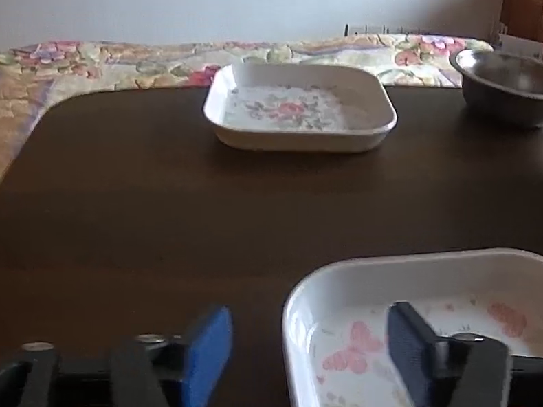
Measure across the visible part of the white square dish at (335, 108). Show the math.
Actual size ≈ 15.0 cm
Edges: (204, 105), (394, 110)
Size in the image = √((394 - 204)² + (110 - 105)²) = 190 px
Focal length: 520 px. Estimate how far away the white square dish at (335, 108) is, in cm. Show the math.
Depth = focal length × actual size / size in the image = 520 × 15.0 / 190 = 41.1 cm
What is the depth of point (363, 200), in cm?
31.8
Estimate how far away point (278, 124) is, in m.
0.392
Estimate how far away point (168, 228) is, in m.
0.284
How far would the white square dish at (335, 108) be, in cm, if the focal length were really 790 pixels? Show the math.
Depth = focal length × actual size / size in the image = 790 × 15.0 / 190 = 62.4 cm
